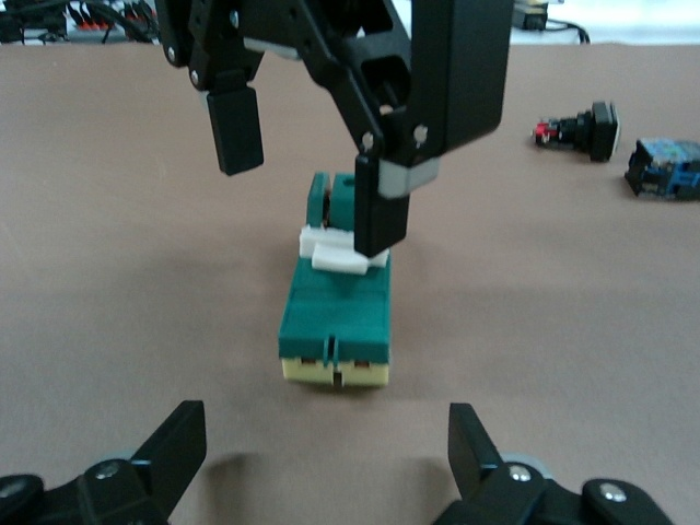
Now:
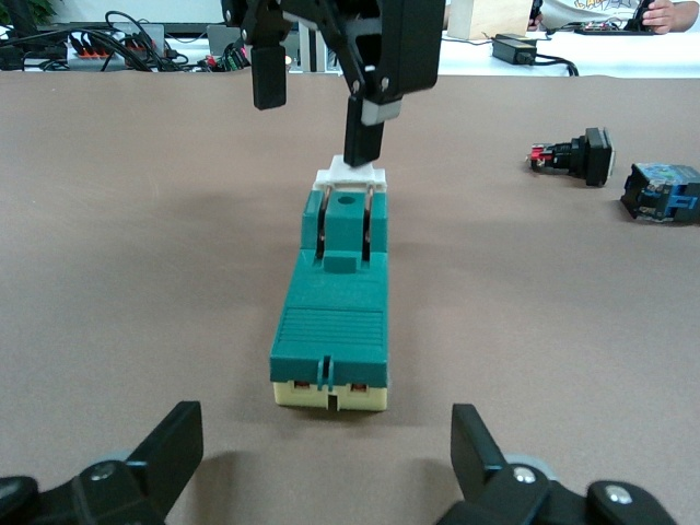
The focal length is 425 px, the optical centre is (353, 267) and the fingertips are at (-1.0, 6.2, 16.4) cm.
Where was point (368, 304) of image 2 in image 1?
[371, 285]
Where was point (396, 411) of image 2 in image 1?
[397, 386]
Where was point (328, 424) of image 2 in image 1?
[333, 398]
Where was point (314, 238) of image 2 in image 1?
[319, 220]
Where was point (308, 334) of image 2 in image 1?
[314, 314]
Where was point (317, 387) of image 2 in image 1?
[323, 364]
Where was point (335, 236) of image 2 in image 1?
[339, 218]
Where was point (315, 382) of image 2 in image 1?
[321, 359]
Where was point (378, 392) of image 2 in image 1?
[380, 368]
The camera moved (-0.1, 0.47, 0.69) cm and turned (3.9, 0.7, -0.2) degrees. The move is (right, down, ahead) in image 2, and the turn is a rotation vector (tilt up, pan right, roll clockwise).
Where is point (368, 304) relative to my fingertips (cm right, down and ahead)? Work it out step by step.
In image 1: (371, 285)
Lens distortion: small
Corrected for the turn = (371, 285) rotated by (-3.9, -0.7, 0.2) degrees = (366, 314)
Shift in y = 314 − 304 = 10 px
Pixels from centre = 314 − 267 = 47 px
Depth = (focal length × move down − pixels from centre × move ahead) / shift = (425 × 0.47 − 47 × 0.69) / 10 = (199.75 − 32.43) / 10 = 167.32 / 10 = 16.7 cm
Right of the camera = (x − centre x) × depth / focal length = (368 − 353) × 16.7 / 425 = 0.6 cm
Down from the camera = (y − centre y) × depth / focal length = (304 − 267) × 16.7 / 425 = 1.5 cm
From the fingertips = (right, down, depth) − fingertips = (0.6, 1.5, 16.7) − (-1.0, 6.2, 16.4) = (1.6, -4.7, 0.3) cm
Would the fingertips close on that exact spot? no
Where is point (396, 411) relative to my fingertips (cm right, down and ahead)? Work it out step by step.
In image 1: (397, 386)
Lens distortion: small
Corrected for the turn = (397, 386) rotated by (-3.9, -0.7, 0.2) degrees = (392, 418)
Shift in y = 418 − 411 = 7 px, too small to triangulate
Depth ≈ 16.7 cm
Right of the camera = (x − centre x) × depth / focal length = (396 − 353) × 16.7 / 425 = 1.7 cm
Down from the camera = (y − centre y) × depth / focal length = (411 − 267) × 16.7 / 425 = 5.7 cm
From the fingertips = (right, down, depth) − fingertips = (1.7, 5.7, 16.7) − (-1.0, 6.2, 16.4) = (2.7, -0.5, 0.3) cm
Would the fingertips close on that exact spot? maybe
